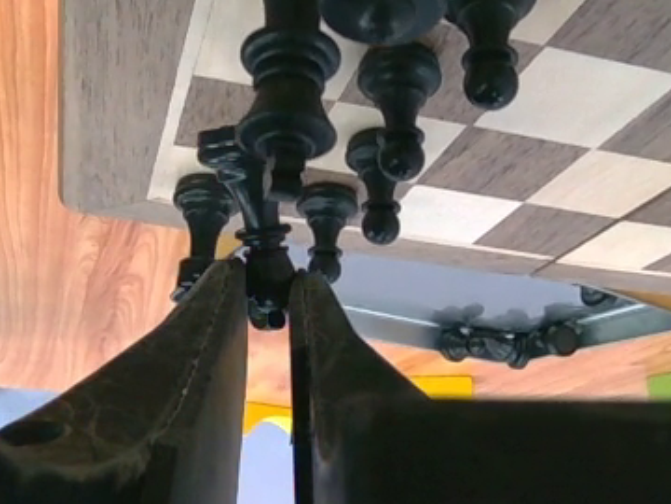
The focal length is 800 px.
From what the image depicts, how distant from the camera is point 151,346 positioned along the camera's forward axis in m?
0.103

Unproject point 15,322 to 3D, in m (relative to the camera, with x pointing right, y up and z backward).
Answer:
(-0.173, -0.037, -0.427)

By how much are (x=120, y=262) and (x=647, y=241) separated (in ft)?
0.678

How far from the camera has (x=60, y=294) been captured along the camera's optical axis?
0.377 meters

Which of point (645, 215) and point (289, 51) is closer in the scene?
point (289, 51)

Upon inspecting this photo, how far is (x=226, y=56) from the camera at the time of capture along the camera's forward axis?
0.150 meters

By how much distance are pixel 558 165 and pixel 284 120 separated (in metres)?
0.106

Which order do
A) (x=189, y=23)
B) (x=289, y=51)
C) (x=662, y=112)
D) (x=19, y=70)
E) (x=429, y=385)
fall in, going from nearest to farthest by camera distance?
(x=289, y=51), (x=189, y=23), (x=662, y=112), (x=19, y=70), (x=429, y=385)

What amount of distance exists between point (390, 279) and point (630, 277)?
111mm

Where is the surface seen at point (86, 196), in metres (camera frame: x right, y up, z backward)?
(-0.067, 0.015, -0.212)

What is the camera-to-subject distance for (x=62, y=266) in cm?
34.2

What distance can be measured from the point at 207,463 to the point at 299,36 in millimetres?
55

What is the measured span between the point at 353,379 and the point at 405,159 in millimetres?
60

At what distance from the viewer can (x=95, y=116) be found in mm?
172

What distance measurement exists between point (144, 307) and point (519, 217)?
0.232m

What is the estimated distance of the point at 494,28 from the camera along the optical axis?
0.121 m

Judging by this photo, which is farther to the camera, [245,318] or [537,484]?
[245,318]

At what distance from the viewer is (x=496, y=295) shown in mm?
362

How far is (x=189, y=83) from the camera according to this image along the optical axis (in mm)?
158

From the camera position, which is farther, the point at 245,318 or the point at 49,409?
the point at 245,318

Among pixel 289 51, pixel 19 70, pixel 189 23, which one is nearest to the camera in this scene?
pixel 289 51

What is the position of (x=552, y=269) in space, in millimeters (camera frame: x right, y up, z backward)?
(67, -5, -252)

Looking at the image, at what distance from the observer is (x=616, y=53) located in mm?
146
